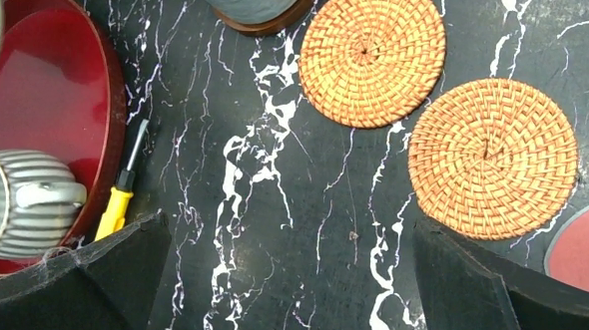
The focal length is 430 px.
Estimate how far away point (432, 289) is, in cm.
12.6
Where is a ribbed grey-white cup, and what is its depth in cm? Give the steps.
Position in the image: (18, 194)
Endpoints: (17, 151), (17, 258)
Size in the image = 258 - 151 = 107 px
Actual size ≈ 9.4 cm
Depth = focal length * actual size / size in the image = 430 * 9.4 / 107 = 37.8 cm
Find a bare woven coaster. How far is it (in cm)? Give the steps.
Position in the image: (492, 145)
Endpoints: (493, 79), (493, 238)
Size in the image = 238 - 79 = 159 px
Actual size ≈ 9.8 cm
Depth = focal length * actual size / size in the image = 430 * 9.8 / 159 = 26.5 cm
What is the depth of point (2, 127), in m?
0.496
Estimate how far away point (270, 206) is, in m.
0.334
